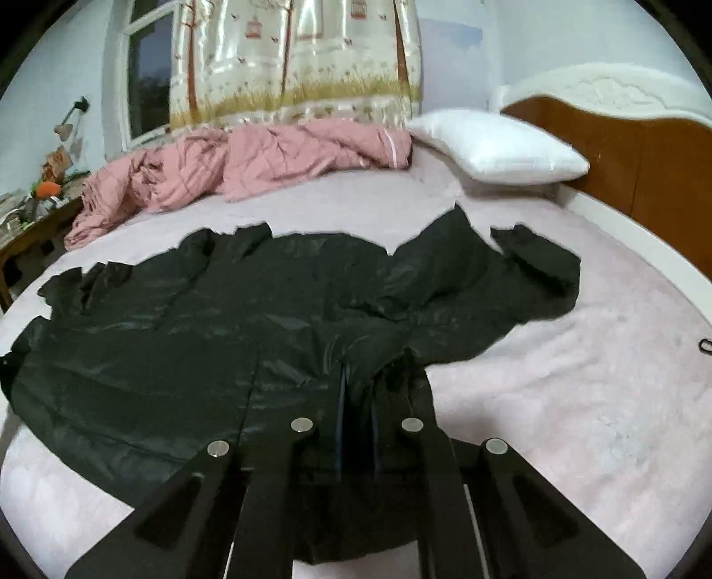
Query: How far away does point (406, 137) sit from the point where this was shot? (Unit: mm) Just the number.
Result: 926
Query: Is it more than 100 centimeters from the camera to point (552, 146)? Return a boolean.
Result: False
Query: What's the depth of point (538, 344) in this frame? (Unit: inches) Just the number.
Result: 8.7
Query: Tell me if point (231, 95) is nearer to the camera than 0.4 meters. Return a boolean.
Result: False
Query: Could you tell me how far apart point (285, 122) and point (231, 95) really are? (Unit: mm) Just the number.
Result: 301
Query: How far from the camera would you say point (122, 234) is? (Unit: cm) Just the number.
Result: 66.7
